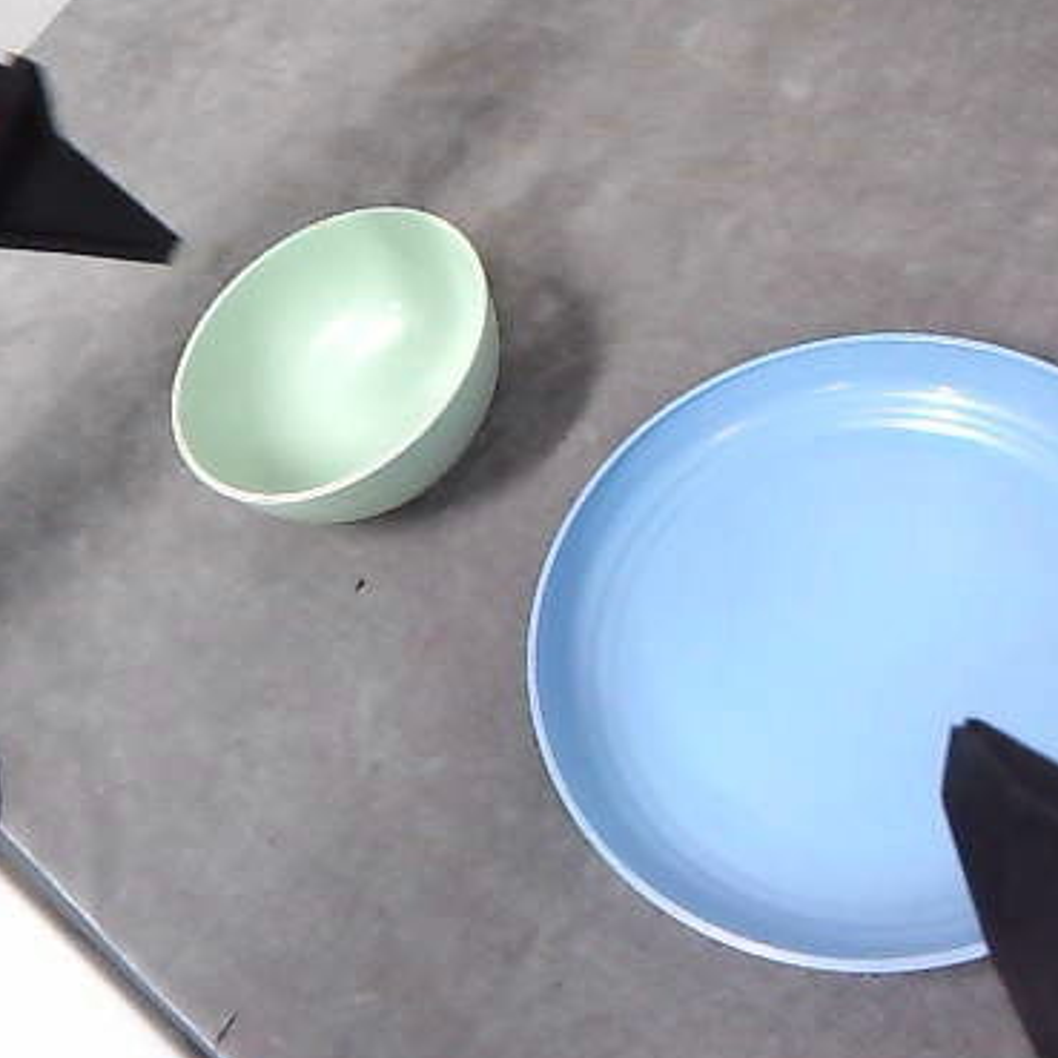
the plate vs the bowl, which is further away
bowl
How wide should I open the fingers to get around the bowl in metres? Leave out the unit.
0.133
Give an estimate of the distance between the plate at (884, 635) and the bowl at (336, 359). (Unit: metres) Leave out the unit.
0.261
